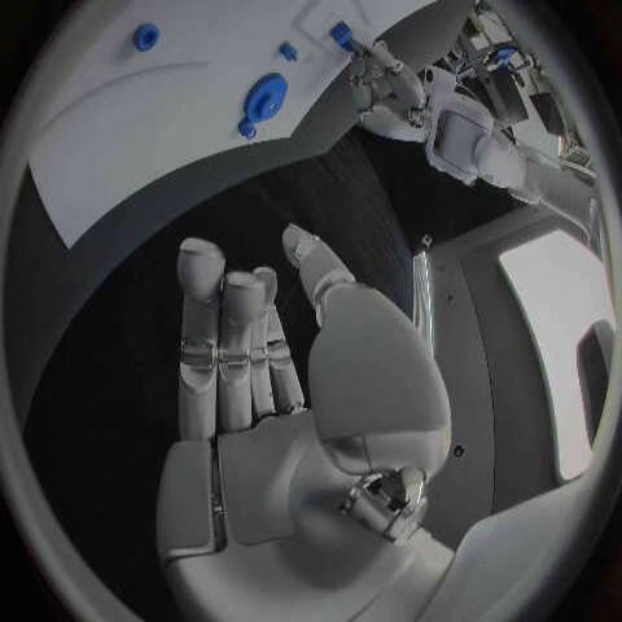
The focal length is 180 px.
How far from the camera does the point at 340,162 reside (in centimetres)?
149.4

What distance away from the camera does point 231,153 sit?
0.221 meters

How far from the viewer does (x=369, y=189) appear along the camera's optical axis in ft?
6.231

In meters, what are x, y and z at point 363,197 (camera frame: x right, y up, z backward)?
(0.635, 0.998, -1.722)

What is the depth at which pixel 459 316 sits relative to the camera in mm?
1958

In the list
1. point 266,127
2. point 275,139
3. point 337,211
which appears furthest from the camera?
point 337,211

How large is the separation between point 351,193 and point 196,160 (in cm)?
169.2

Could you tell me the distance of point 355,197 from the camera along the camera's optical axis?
1.595 meters

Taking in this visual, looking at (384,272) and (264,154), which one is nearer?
(264,154)

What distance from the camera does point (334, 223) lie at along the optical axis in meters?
1.290

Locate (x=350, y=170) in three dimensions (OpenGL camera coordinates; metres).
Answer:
(0.479, 1.207, -1.621)

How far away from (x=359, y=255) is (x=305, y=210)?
2.118 ft

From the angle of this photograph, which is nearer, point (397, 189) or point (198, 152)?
point (198, 152)

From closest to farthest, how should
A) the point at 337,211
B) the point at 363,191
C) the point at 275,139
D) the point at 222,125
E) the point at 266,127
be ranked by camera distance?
the point at 222,125 < the point at 266,127 < the point at 275,139 < the point at 337,211 < the point at 363,191

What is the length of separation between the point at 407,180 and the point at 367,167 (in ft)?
2.583

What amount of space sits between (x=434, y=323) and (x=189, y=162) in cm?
291.3

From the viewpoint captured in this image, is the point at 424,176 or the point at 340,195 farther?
the point at 424,176

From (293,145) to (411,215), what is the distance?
2898mm

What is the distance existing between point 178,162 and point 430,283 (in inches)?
122.71

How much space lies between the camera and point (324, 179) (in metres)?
1.273

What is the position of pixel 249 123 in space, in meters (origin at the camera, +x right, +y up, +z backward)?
(-0.073, 0.194, -0.171)

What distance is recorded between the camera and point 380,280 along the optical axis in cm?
171.5

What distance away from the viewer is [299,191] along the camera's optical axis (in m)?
1.061
